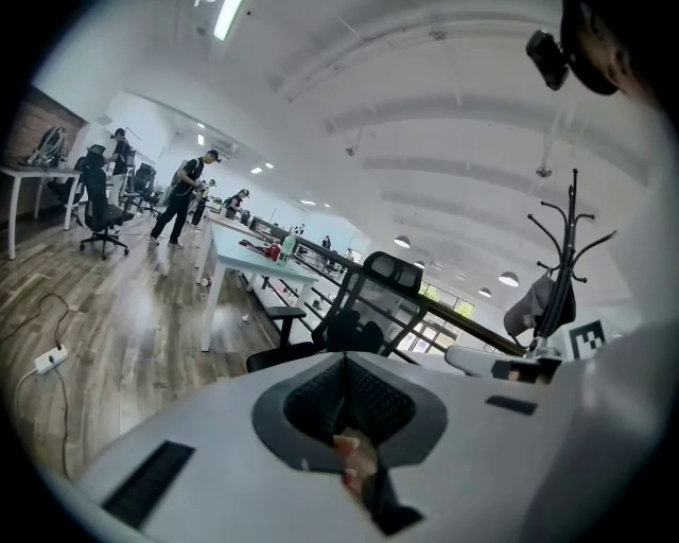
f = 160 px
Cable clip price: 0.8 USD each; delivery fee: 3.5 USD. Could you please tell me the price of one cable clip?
One cable clip costs 0.8 USD.

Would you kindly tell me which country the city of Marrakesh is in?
Marrakesh is in Morocco.

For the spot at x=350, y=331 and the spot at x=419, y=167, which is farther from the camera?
spot at x=419, y=167

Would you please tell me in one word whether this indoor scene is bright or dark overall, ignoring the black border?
Bright

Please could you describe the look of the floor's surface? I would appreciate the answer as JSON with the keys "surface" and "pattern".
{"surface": "floor", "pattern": "wood-look planks with visible grain"}

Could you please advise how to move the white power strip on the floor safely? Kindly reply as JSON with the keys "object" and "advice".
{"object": "white power strip", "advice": "Unplug it first, then lift it by its casing rather than pulling on the cables."}

